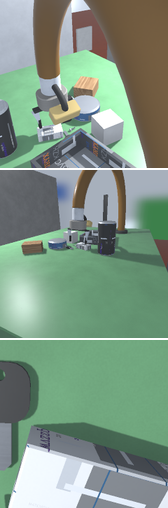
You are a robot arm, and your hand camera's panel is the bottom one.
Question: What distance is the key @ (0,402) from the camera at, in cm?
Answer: It's roughly 8.4 cm from the lens.

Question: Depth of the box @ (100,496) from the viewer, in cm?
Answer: It's roughly 8.0 cm from the lens.

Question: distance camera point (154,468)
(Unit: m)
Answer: About 0.092 m.

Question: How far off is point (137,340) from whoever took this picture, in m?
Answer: Roughly 0.088 m.

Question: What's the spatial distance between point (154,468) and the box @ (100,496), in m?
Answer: Somewhere around 0.024 m.

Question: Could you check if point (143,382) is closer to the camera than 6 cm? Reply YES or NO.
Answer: NO.

